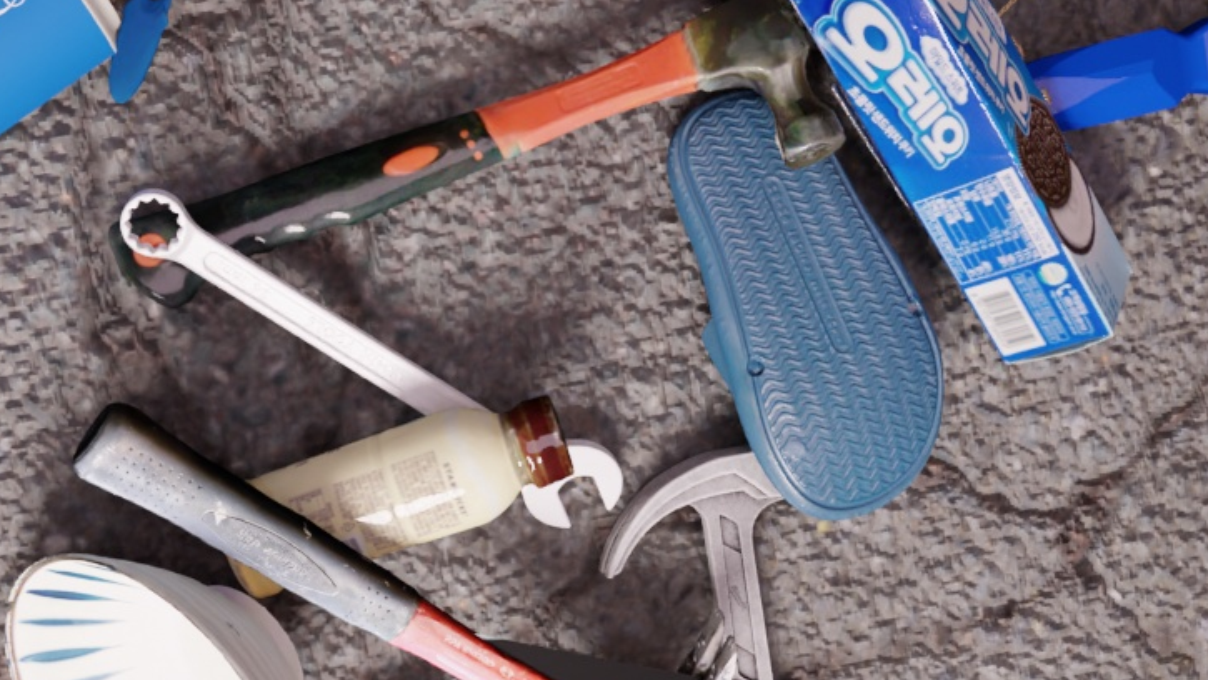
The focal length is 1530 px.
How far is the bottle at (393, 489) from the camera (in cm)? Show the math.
Opposite edges: (265, 493), (550, 399)
Physical span ≈ 13.9 cm
Span in pixels = √((550 - 265)² + (493 - 399)²) = 300 px
Distance from the camera = focal length · physical span / span in pixels = 1530 · 13.9 / 300 = 70.9 cm
